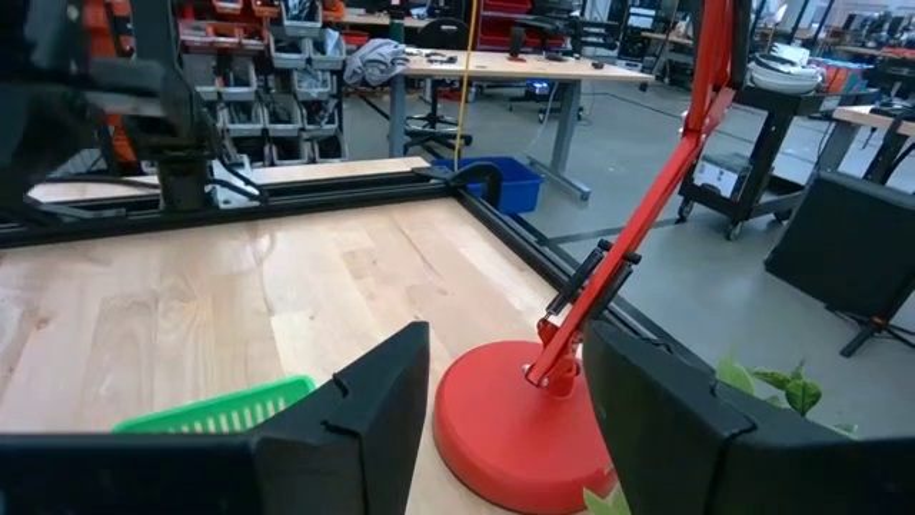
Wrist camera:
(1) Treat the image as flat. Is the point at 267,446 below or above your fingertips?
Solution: Below
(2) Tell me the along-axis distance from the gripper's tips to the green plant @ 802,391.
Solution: 80 mm
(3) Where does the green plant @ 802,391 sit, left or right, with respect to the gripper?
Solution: Right
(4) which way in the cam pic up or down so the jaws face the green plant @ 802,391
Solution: Down
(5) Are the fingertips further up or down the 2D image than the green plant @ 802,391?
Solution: Up
